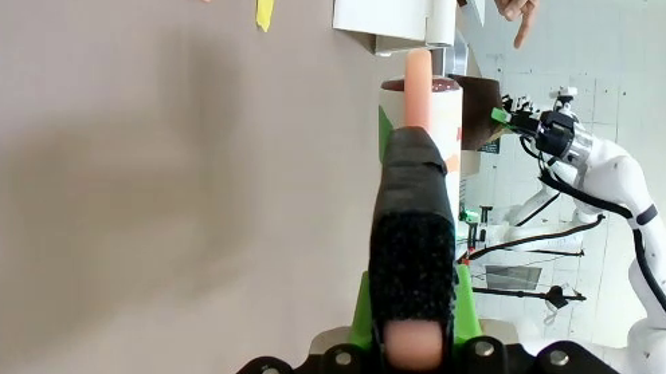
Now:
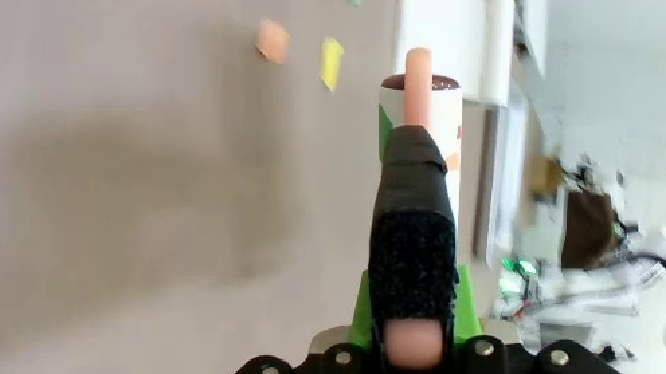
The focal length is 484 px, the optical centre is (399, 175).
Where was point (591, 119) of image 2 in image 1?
[531, 66]
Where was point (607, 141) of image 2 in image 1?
[548, 87]
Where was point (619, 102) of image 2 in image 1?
[560, 48]
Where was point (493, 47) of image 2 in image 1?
out of view
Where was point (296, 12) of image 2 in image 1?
out of view
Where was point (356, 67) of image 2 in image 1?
[294, 10]
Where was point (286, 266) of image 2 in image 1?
[230, 228]
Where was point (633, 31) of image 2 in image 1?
out of view
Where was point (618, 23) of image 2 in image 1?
out of view
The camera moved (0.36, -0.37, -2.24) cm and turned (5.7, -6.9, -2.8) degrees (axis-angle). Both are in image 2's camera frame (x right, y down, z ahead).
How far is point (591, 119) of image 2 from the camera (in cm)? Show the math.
Match in image 1: (531, 66)
Lens distortion: too large to triangulate
Depth ≈ 419.3 cm
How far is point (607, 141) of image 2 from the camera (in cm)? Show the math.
Match in image 1: (548, 87)
Lens distortion: too large to triangulate
Depth ≈ 411.7 cm
